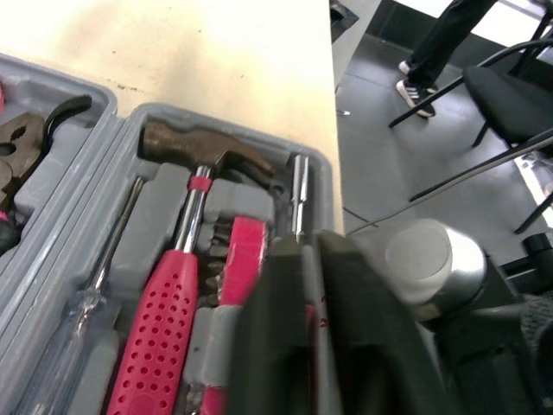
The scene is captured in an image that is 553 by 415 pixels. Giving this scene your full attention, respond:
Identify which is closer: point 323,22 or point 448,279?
point 448,279

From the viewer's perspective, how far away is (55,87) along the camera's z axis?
180 mm

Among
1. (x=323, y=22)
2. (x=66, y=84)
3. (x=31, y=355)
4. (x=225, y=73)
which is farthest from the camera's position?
(x=323, y=22)

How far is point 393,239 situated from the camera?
0.317m

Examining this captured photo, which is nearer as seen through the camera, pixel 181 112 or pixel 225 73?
pixel 181 112

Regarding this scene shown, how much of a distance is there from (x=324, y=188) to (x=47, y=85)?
0.529 ft

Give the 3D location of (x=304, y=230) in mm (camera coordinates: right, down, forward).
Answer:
(11, 10, 176)

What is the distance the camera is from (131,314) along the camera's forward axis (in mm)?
138

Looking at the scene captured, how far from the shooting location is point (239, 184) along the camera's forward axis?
0.183 meters

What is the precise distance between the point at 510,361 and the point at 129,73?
0.303 metres

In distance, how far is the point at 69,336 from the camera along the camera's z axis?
0.397 feet

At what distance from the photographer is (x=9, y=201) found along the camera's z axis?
13.6 cm

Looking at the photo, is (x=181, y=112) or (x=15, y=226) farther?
(x=181, y=112)

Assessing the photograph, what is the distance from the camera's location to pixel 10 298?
117 millimetres

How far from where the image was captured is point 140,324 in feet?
0.407

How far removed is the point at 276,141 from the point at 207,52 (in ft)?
0.373

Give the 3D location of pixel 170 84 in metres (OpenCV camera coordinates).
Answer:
(-0.076, -0.086, 0.227)

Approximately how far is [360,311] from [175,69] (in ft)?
0.755

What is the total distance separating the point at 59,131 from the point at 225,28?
18.6 cm

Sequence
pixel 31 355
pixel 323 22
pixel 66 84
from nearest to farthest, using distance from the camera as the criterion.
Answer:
1. pixel 31 355
2. pixel 66 84
3. pixel 323 22

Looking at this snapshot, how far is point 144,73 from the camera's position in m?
0.225

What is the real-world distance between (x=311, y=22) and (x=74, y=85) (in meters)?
0.250

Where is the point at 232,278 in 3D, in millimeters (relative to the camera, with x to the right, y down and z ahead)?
(-21, 29, 145)
